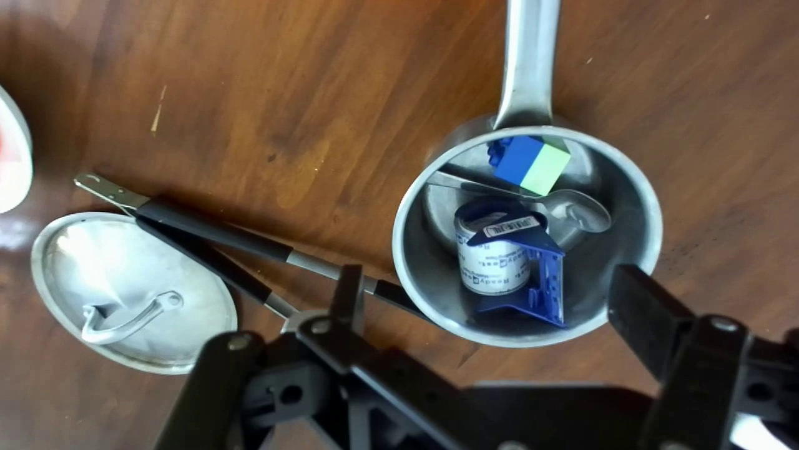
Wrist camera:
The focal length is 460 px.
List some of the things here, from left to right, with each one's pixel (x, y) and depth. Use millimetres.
1. white bowl: [16, 173], 353 mm
2. metal pot lid: [134, 299], 436 mm
3. black handled tongs: [183, 229], 365 mm
4. metal saucepan: [424, 250], 329 mm
5. white tape roll: [497, 268], 305 mm
6. blue tape dispenser: [507, 256], 302 mm
7. blue and green block: [534, 164], 284 mm
8. metal spoon: [577, 209], 309 mm

